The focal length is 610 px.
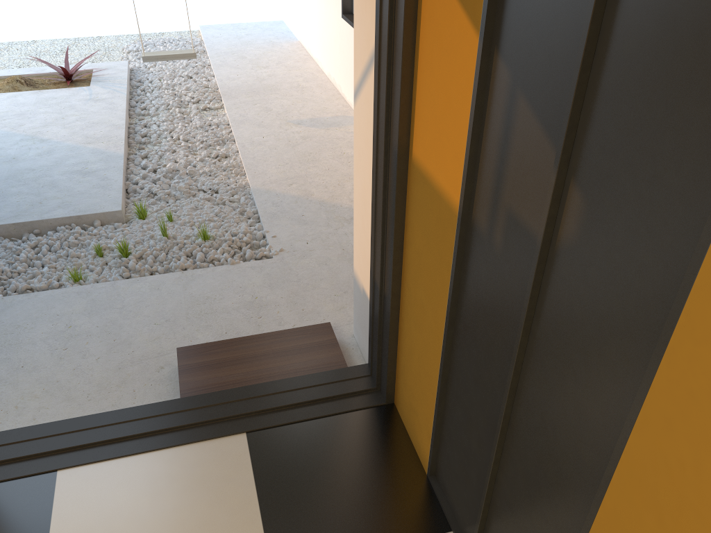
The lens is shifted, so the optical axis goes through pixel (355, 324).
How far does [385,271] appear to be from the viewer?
2095 mm

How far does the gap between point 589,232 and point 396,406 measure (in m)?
1.46

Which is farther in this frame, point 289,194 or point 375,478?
point 289,194

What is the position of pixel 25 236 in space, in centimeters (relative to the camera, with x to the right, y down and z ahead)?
(-201, -54, 373)

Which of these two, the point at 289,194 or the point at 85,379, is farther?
the point at 289,194

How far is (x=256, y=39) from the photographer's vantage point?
23.8 ft

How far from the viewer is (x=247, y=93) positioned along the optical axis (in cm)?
573

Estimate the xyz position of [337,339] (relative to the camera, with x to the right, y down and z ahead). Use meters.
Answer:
(-0.08, 0.07, 2.93)

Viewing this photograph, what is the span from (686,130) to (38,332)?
2941 millimetres

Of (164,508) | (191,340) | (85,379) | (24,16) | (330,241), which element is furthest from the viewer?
(24,16)

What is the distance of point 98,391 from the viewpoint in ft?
8.71

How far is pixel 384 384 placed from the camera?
238 centimetres

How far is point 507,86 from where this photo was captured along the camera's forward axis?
1221 mm

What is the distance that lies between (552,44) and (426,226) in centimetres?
73

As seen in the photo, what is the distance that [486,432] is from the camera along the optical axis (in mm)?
1621

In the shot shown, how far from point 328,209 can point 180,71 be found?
347 cm

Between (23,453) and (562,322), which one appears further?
(23,453)

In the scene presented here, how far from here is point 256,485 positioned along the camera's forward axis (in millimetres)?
2111

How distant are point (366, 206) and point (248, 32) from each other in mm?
6209

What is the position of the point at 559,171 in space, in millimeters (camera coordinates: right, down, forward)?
(356, -267, 1068)

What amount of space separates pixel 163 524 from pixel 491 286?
4.32 ft

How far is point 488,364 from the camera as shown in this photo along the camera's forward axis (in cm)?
154

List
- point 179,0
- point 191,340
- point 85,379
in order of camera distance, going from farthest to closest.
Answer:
1. point 179,0
2. point 191,340
3. point 85,379
